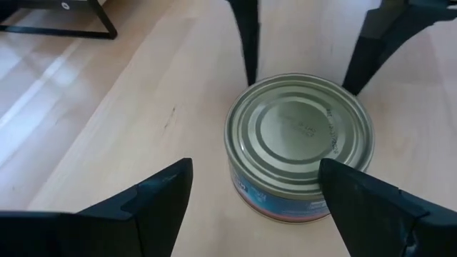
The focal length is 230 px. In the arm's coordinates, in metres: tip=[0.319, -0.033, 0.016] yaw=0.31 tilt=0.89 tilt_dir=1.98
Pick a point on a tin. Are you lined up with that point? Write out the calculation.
Tin: pixel (300, 143)
Where the gripper would land, going straight down: (251, 172)
Offset right in the picture ≈ 0.024 m
Offset up in the picture ≈ 0.013 m
Picture right, in the arm's axes = (cos(yaw), sin(yaw)) = (cos(0.31), sin(0.31)) = (0.952, 0.305)
Picture up, in the arm's axes = (-sin(yaw), cos(yaw)) = (-0.305, 0.952)
Move = offset right × picture right + offset up × picture up = 0.024 × (0.952, 0.305) + 0.013 × (-0.305, 0.952) = (0.019, 0.020) m
Goal = tip + move = (0.319, -0.033) + (0.019, 0.020) = (0.338, -0.013) m
Length of the move = √(0.019² + 0.020²) = 0.028 m
Lined up (within 0.02 m)? 0.028 ≥ 0.02, so no
